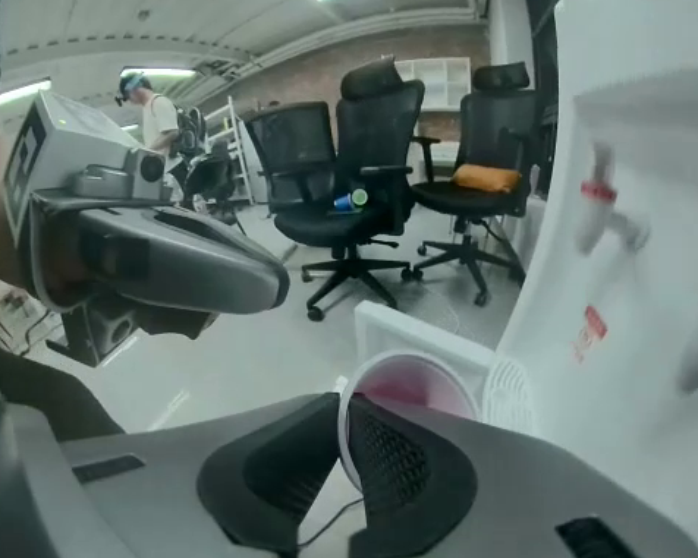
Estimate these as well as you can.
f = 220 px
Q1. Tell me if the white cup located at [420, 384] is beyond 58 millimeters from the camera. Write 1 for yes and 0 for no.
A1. 1

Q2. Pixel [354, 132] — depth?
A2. Looks like 104.9 centimeters.

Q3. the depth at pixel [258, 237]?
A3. I'd say 211.4 centimeters.

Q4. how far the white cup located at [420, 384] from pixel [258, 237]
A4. Around 226.2 centimeters, point to point.

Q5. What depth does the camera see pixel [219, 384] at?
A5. Around 77.4 centimeters.

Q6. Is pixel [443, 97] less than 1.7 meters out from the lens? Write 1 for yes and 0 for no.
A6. 0

